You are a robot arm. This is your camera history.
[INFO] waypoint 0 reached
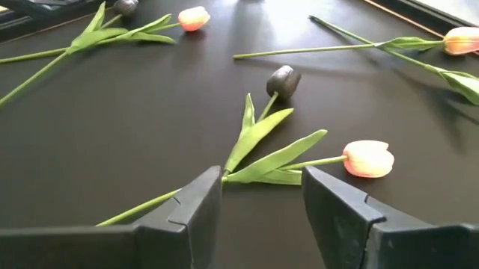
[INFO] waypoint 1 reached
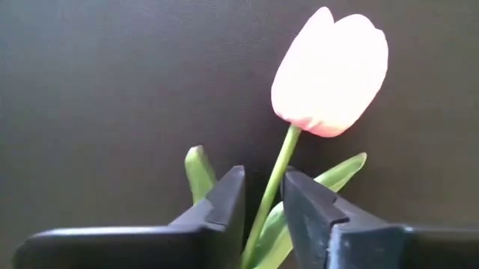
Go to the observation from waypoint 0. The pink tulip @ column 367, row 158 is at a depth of 0.225 meters.
